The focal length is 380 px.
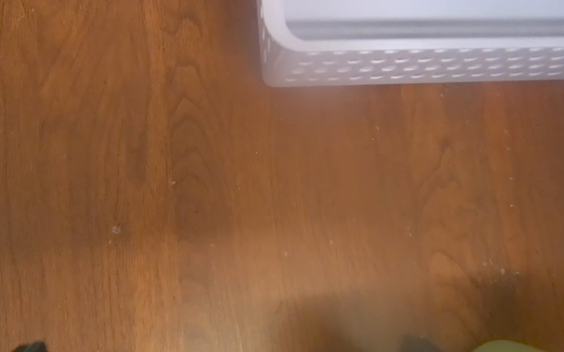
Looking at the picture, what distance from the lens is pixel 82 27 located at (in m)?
0.23

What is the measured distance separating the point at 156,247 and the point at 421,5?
0.26 meters

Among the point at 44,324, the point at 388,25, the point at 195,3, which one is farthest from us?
the point at 388,25

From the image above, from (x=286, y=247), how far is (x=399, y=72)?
129mm

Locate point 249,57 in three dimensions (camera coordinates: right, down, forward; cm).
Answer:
(-2.4, -7.9, 26.1)

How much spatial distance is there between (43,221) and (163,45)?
0.439 ft

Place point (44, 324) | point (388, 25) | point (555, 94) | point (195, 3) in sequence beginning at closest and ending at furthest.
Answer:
1. point (44, 324)
2. point (195, 3)
3. point (388, 25)
4. point (555, 94)

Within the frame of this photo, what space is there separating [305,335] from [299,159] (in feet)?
0.35

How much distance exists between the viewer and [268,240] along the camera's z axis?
254 mm

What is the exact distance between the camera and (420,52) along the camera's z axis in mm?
209

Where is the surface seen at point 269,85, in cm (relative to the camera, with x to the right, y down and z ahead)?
(-1.0, -5.9, 26.0)

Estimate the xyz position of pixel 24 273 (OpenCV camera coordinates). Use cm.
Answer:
(-15.8, 5.6, 21.6)

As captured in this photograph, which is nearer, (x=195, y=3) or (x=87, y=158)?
(x=87, y=158)

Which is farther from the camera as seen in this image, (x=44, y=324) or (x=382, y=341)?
(x=382, y=341)

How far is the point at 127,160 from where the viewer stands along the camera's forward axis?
23.6cm

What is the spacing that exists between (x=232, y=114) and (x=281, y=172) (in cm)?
5.0

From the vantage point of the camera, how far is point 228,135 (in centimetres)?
25.3

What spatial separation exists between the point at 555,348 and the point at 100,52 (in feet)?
1.19

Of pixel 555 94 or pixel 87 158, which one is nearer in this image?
pixel 87 158

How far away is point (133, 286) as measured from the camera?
23.1 centimetres

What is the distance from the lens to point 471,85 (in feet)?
0.98

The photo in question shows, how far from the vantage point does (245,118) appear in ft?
0.84

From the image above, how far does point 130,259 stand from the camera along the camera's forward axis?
0.23 metres
